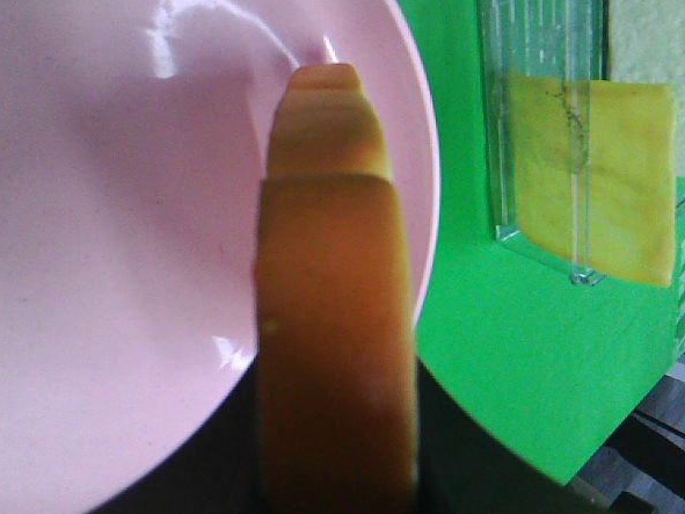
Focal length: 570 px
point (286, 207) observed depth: 7 centimetres
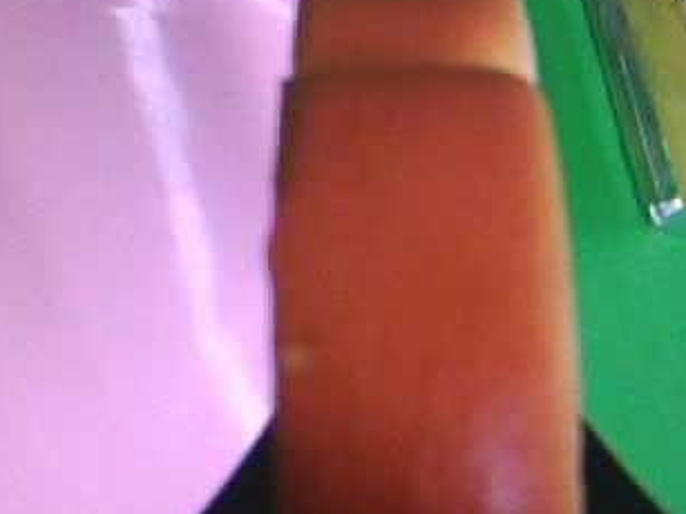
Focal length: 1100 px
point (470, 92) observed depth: 7 centimetres
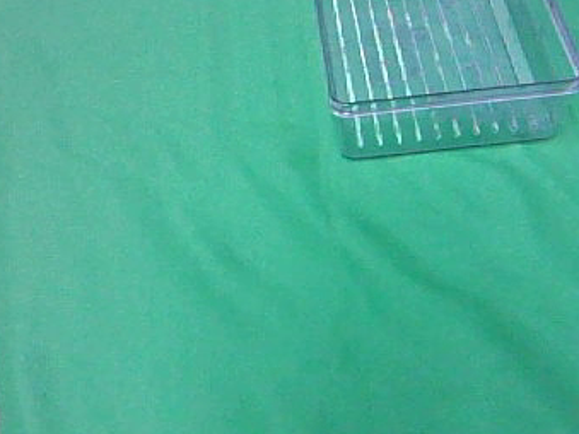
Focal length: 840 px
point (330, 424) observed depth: 38 centimetres
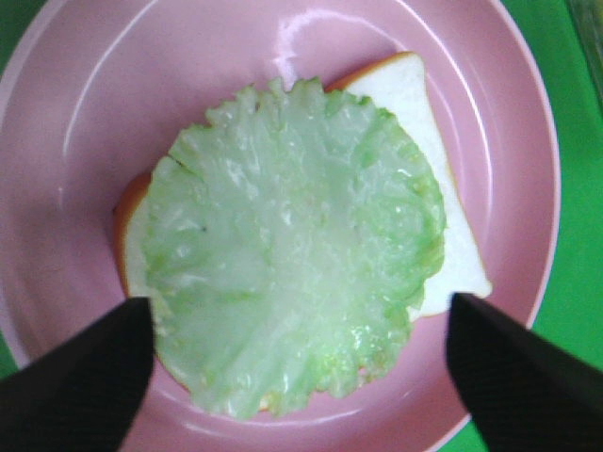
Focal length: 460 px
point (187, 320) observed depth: 15 centimetres
